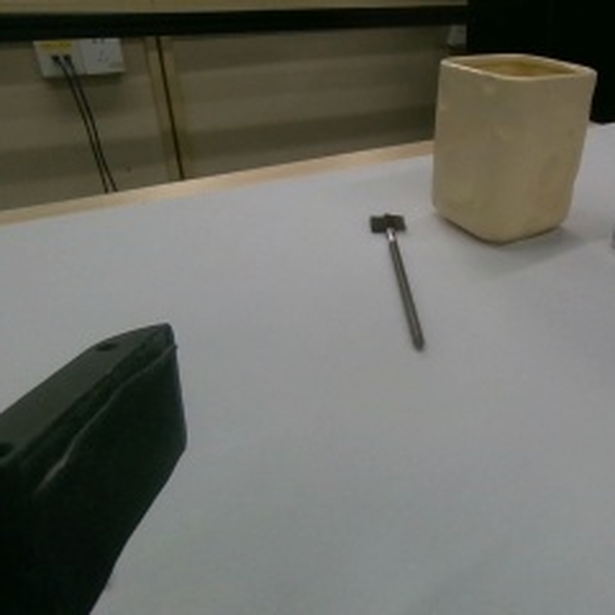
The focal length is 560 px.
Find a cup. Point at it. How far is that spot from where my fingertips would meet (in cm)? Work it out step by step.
Where the fingertips would meet: at (437, 345), depth ≈ 11.4 cm
Cup: at (516, 98), depth ≈ 32.1 cm
Forward = object depth − fingertip depth = 32.1 − 11.4 = 20.7 cm
Right of the fingertips ≈ 6.3 cm
Down from the fingertips ≈ -12.9 cm
Total distance = √(forward² + right² + down²) = √(20.7² + 6.3² + (-12.9)²) = 25.2 cm
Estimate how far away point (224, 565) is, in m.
0.18
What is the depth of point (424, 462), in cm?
21.8
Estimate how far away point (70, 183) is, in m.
1.34
